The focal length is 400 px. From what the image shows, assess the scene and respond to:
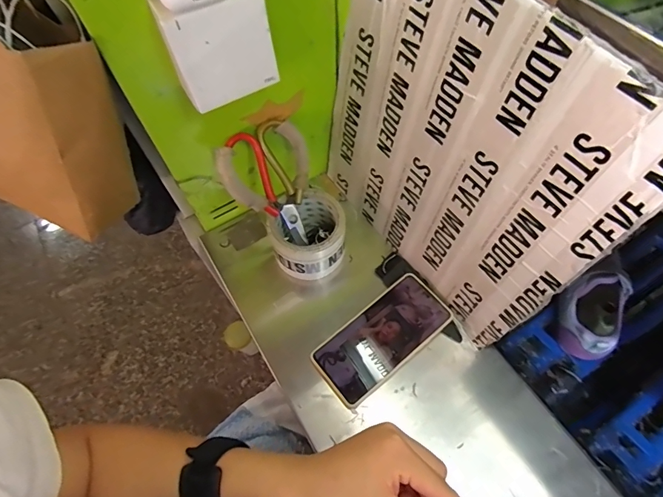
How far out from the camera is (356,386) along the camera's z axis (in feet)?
1.496

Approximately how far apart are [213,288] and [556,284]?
47.56 inches

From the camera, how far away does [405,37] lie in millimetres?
376

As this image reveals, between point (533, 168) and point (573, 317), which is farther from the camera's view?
point (573, 317)

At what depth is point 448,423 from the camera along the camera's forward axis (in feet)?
1.465

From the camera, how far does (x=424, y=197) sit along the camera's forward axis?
45.1cm

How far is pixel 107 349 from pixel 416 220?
119.2cm

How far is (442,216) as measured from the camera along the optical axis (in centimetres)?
43.6

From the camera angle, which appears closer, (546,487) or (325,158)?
(546,487)

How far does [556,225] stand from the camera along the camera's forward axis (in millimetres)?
321

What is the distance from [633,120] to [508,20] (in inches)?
4.38

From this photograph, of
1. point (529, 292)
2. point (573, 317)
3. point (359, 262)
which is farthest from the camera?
point (359, 262)

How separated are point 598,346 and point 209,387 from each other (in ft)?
3.433

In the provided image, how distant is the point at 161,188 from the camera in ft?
1.805

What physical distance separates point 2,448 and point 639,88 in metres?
0.455

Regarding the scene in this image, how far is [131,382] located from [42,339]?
0.356 m

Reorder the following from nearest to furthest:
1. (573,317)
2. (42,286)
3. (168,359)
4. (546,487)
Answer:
(546,487)
(573,317)
(168,359)
(42,286)

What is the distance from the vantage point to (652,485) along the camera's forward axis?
1.454 ft

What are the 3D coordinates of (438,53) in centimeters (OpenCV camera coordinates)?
(9.3, -17.1, 34.9)

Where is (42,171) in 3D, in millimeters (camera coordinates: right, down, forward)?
(-290, -77, 401)

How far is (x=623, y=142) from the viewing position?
0.255 meters

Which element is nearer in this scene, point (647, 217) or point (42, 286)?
point (647, 217)

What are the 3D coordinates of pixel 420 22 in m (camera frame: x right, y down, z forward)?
(0.080, -0.202, 0.358)
